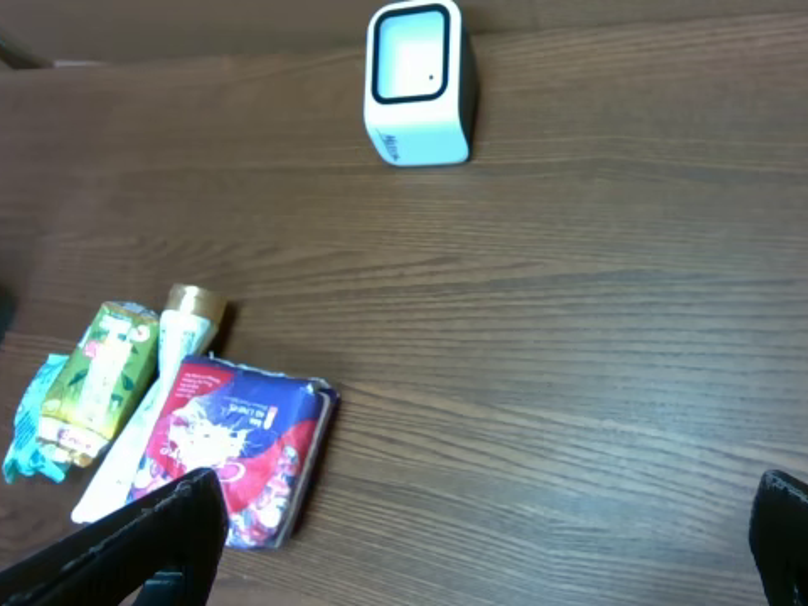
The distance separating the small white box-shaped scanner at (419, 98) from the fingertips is 17 inches.
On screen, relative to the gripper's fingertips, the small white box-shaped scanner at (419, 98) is higher.
